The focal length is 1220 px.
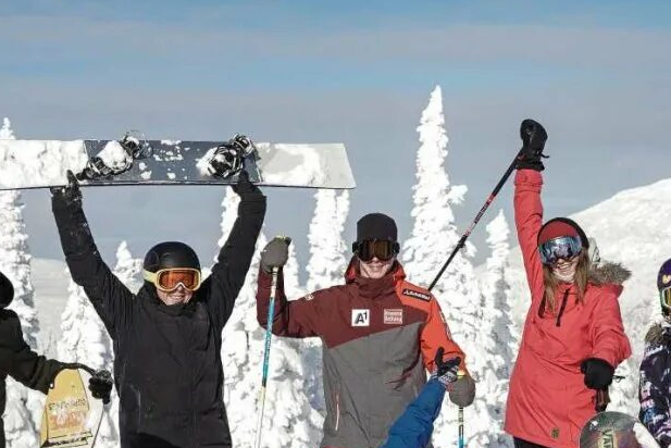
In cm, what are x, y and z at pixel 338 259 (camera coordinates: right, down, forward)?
(12, 126, 4326)

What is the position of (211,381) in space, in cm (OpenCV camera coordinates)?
(-79, 101, 774)

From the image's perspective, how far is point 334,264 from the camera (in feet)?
141

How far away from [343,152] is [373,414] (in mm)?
2432

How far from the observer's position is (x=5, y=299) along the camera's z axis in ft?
22.4

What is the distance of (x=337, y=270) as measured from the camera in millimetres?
42832

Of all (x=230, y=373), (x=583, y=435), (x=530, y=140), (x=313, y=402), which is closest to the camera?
(x=583, y=435)

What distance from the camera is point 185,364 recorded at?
7.65m

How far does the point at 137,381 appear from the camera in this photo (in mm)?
7653

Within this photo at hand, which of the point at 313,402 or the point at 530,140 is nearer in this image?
the point at 530,140

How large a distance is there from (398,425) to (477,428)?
38197mm

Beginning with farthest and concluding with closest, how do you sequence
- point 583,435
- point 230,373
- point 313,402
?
point 313,402
point 230,373
point 583,435

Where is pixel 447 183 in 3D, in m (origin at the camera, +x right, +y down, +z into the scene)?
(3.72, -1.34, 40.57)

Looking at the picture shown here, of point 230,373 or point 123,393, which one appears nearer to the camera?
point 123,393

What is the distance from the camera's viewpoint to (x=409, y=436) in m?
6.82

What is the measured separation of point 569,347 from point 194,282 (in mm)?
2376

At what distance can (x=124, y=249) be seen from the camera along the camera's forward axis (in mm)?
52111

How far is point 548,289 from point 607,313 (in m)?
0.40

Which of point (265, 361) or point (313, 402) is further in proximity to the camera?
point (313, 402)

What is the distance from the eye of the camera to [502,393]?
4808cm

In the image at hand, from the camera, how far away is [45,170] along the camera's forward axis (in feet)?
27.1

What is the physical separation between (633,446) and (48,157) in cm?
434

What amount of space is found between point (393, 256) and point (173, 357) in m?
1.55
